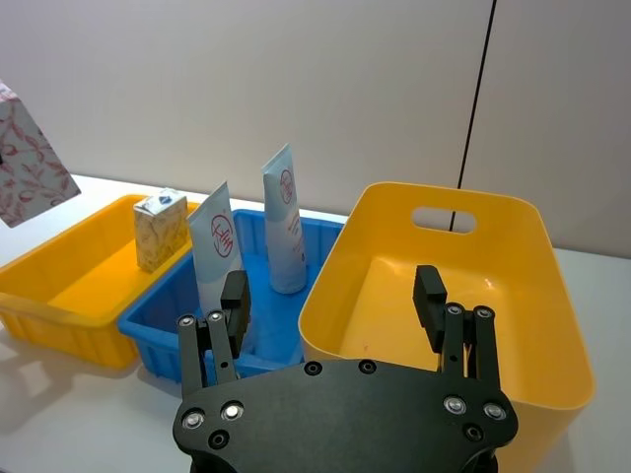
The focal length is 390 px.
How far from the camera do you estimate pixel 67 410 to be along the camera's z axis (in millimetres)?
344

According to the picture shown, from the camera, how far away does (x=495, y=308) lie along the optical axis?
0.417 m

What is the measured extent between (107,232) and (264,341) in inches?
11.36

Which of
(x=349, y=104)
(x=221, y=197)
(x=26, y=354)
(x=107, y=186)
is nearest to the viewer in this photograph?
(x=221, y=197)

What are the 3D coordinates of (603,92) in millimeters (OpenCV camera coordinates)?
(315, -157, 421)

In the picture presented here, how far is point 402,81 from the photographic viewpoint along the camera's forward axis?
0.488 metres

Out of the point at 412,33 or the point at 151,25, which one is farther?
the point at 151,25

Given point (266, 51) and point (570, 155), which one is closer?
point (570, 155)

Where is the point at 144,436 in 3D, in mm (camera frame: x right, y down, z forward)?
(-145, 170, 323)

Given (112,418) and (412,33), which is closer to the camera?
(112,418)

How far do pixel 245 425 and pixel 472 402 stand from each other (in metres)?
0.063

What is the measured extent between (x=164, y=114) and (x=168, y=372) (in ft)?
1.480

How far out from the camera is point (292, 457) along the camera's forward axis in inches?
3.85

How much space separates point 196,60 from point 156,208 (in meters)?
0.260

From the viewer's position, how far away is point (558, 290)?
28.8cm

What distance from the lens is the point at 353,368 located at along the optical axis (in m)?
0.120

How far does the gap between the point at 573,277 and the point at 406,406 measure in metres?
0.472

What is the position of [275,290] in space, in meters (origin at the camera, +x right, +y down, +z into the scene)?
(-0.049, 0.066, 0.457)

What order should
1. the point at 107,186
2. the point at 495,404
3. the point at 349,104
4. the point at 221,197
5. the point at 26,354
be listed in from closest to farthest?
the point at 495,404 < the point at 221,197 < the point at 26,354 < the point at 349,104 < the point at 107,186

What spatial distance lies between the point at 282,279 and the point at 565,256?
37.8cm

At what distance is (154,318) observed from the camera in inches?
14.83

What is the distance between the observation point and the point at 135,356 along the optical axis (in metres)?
0.386

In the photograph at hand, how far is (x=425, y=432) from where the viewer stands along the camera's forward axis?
101 mm
